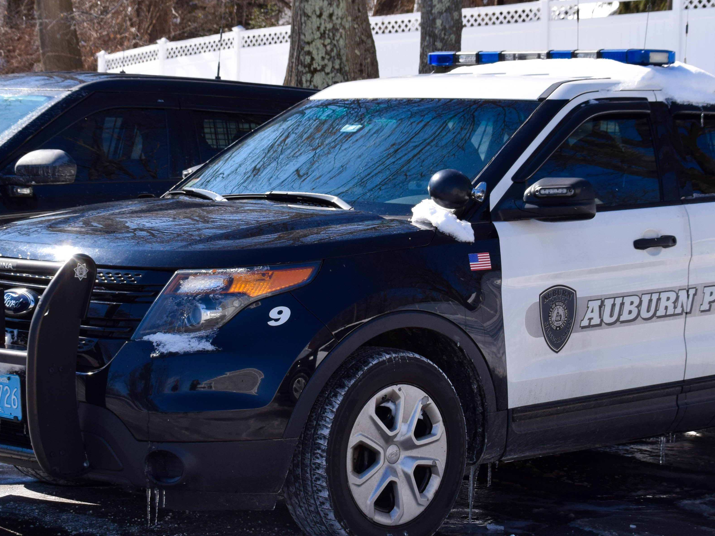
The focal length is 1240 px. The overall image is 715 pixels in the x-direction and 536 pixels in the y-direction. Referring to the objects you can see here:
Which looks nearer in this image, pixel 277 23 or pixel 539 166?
pixel 539 166

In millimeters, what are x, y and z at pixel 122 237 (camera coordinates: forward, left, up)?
(4521, 850, 109)

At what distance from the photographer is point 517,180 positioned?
4.98m

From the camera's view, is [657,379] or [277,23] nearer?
[657,379]

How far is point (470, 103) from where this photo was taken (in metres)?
5.38

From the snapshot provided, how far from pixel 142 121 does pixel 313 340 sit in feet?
11.0

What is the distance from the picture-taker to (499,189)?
491 centimetres

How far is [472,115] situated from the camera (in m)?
5.31

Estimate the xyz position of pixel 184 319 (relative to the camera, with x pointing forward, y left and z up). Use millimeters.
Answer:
(4219, 585, -174)

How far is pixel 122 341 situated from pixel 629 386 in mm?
2196

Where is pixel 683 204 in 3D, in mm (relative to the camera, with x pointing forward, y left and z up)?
(5408, -1438, 282)

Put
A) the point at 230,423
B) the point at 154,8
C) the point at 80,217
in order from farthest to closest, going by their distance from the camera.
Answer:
the point at 154,8 → the point at 80,217 → the point at 230,423

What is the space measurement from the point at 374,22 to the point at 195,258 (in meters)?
20.6

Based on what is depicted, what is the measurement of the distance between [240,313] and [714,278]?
2331mm

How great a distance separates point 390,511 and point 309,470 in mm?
394

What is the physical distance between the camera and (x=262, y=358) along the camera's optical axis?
13.8ft

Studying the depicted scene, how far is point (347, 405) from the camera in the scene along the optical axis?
14.4ft

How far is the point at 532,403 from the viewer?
16.2ft

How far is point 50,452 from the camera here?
13.9 ft

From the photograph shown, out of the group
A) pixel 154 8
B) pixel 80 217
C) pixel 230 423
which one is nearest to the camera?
pixel 230 423

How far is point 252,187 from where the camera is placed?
5.43 m

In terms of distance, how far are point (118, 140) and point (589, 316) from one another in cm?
327
